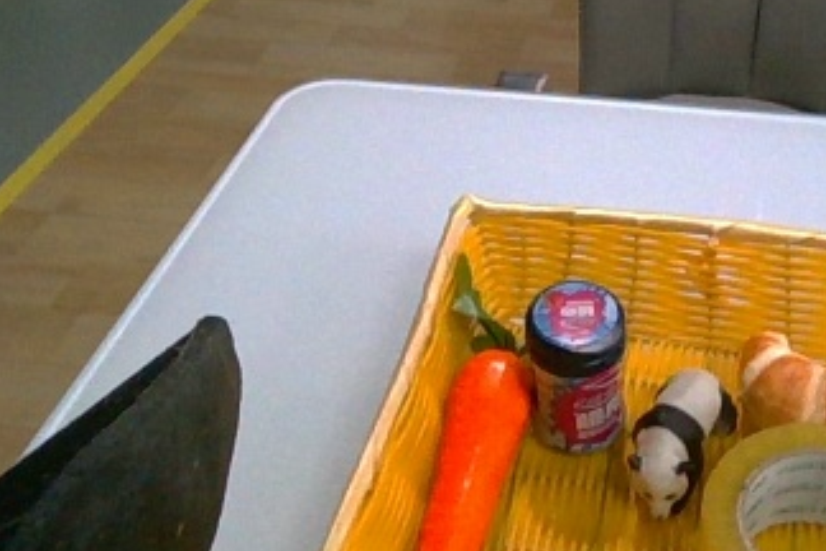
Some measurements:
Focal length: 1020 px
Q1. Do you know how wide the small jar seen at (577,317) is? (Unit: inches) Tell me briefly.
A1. Probably around 1.6 inches.

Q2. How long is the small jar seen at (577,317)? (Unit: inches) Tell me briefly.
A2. around 3.4 inches

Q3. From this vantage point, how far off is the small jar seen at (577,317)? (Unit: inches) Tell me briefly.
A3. Estimated at 18.6 inches.

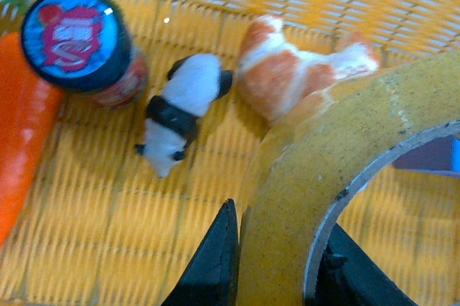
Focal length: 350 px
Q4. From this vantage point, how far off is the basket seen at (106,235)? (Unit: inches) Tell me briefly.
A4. Estimated at 9.0 inches.

